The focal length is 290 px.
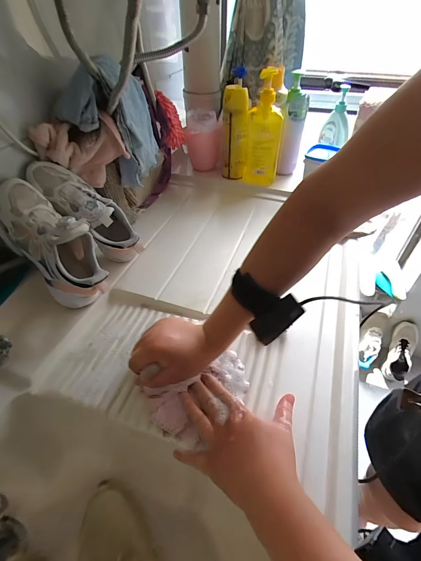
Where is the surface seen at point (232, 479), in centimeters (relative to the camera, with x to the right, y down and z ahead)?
(2.3, 21.1, 31.1)

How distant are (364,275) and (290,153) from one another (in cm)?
79.0

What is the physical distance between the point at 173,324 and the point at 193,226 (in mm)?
369

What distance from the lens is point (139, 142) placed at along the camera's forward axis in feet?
1.905

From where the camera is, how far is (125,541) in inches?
18.07

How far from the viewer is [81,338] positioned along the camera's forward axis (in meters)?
0.501

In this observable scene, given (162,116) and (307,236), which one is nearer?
(307,236)

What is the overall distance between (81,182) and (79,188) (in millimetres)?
41

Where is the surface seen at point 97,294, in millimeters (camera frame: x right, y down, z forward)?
(-200, 25, 518)

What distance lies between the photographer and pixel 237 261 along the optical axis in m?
0.605

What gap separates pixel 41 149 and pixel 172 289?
1.112 ft

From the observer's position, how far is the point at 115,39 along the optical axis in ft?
2.219

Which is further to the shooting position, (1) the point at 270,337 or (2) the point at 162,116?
(2) the point at 162,116

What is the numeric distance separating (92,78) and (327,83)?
81.2 centimetres

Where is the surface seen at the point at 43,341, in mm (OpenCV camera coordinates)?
(-270, 98, 473)

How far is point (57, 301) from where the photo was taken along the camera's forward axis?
50.5 centimetres

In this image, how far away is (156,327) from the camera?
1.399 feet

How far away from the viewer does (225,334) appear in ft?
1.322

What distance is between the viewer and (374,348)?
1316 mm

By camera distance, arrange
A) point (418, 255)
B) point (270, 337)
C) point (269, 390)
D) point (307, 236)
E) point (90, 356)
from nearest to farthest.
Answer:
point (307, 236), point (270, 337), point (269, 390), point (90, 356), point (418, 255)

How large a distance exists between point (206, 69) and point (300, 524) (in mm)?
974

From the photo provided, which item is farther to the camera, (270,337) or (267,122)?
(267,122)

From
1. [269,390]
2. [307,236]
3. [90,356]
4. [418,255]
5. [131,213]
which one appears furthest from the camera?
[418,255]
